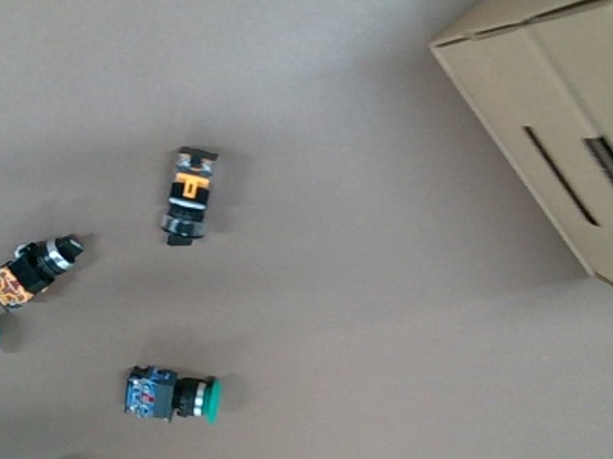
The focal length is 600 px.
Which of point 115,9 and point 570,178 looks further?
point 115,9

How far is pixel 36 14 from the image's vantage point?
0.443 m

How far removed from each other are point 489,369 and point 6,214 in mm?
437

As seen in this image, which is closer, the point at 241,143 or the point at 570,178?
the point at 570,178

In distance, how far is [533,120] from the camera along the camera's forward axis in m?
0.387

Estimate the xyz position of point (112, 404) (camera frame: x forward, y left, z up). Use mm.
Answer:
(517, 174, -158)

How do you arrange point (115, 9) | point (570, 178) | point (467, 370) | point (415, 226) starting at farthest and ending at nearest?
point (467, 370)
point (415, 226)
point (115, 9)
point (570, 178)

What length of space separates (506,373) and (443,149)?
212mm

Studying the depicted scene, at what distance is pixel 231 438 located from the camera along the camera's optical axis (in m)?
0.533

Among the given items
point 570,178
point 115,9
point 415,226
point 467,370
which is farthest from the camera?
point 467,370

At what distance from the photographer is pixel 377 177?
0.492 m

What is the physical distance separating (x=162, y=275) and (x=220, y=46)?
19.1 cm

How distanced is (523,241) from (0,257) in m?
0.440

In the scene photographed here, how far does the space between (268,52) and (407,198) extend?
0.162 meters

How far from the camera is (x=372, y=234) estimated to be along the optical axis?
1.648ft

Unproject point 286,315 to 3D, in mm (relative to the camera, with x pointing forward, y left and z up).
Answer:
(512, 18, -75)

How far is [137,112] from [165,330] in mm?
185

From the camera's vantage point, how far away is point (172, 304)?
0.501 metres

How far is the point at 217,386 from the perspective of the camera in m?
0.503

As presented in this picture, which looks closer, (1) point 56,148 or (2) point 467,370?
(1) point 56,148

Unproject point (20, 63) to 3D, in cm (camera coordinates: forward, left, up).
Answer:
(44.9, 22.1, 12.8)

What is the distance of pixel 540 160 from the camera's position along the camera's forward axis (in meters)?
0.434

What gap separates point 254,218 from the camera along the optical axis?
49.1 cm
